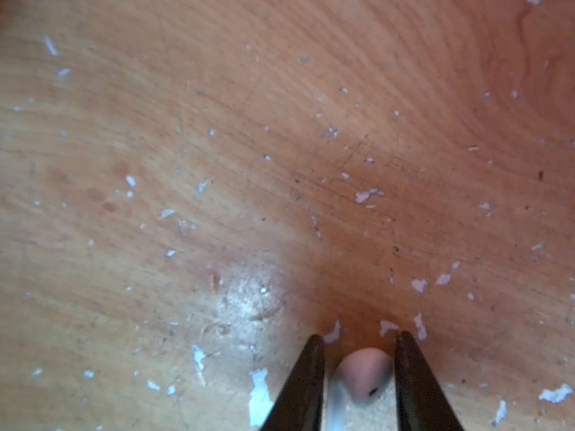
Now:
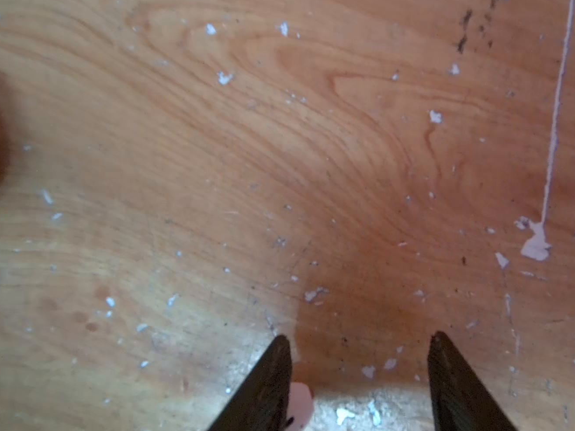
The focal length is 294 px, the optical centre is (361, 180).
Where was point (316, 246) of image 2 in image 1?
[373, 140]
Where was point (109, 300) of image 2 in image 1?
[130, 178]
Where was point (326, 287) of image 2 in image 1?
[380, 189]
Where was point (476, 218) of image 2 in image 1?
[562, 127]
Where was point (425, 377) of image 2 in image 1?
[479, 298]
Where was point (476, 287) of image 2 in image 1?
[549, 206]
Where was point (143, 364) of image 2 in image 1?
[170, 253]
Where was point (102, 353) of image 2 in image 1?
[122, 238]
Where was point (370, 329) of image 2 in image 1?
[425, 240]
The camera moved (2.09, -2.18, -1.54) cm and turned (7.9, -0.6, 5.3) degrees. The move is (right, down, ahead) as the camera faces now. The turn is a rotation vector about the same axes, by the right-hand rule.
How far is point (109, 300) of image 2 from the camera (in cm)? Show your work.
In image 1: (130, 178)
Lens distortion: small, but non-square pixels can throw off triangulation
Estimated depth ≈ 10.6 cm
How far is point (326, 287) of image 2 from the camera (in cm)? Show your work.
In image 1: (380, 189)
Lens distortion: small, but non-square pixels can throw off triangulation
Estimated depth ≈ 10.8 cm
